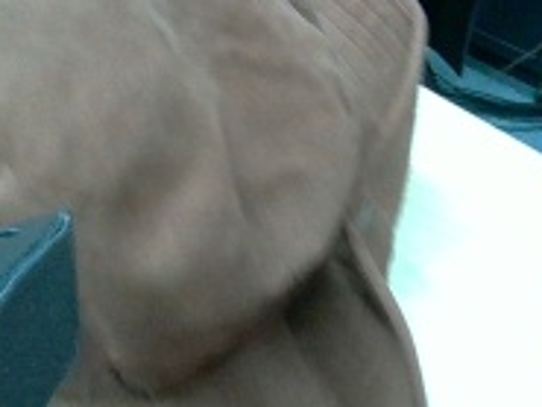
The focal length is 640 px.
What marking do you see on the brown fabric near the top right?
parallel stitched lines
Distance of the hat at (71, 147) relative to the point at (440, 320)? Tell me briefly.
Approximately 23.6 cm.
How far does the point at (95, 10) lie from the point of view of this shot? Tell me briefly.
Approximately 25.8 cm.
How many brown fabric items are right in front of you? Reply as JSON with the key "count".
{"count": 1}
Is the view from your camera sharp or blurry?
blurry
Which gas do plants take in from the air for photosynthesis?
carbon dioxide
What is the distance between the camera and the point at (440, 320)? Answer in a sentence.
That's 37.5 cm.
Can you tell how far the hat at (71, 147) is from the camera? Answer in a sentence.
It's about 25.1 cm away.
